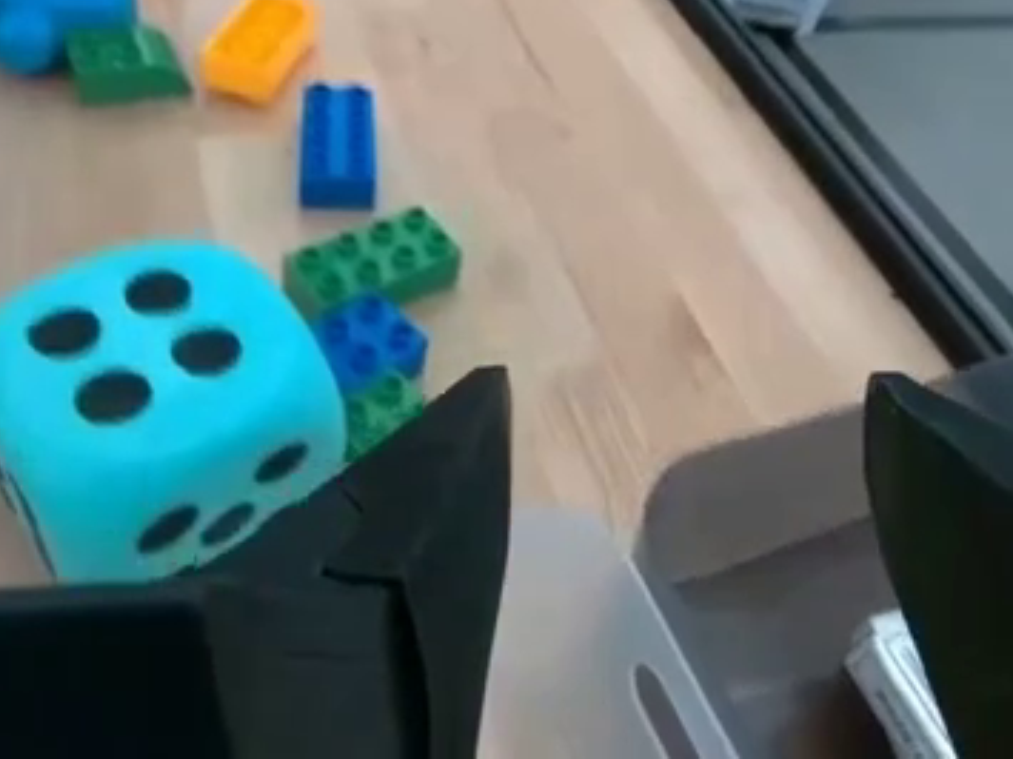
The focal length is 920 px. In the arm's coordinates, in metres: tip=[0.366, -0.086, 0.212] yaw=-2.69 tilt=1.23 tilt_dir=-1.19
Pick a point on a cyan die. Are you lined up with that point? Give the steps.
Cyan die: pixel (149, 403)
Going straight down, the gripper lands: below the image
Gap right in the image ~ -0.104 m
Gap up in the image ~ 0.079 m
Image right, in the arm's axes = (cos(yaw), sin(yaw)) = (cos(-2.69), sin(-2.69)) = (-0.900, -0.436)
Image up, in the arm's axes = (-sin(yaw), cos(yaw)) = (0.436, -0.900)
Move = gap right * image right + gap up * image up = -0.104 * (-0.900, -0.436) + 0.079 * (0.436, -0.900) = (0.128, -0.026) m
New position = tip + move = (0.366, -0.086) + (0.128, -0.026) = (0.494, -0.112) m
Length of the move = sqrt(0.128**2 + (-0.026)**2) = 0.131 m
Lined up (within 0.02 m)? 0.131 >= 0.02, so no
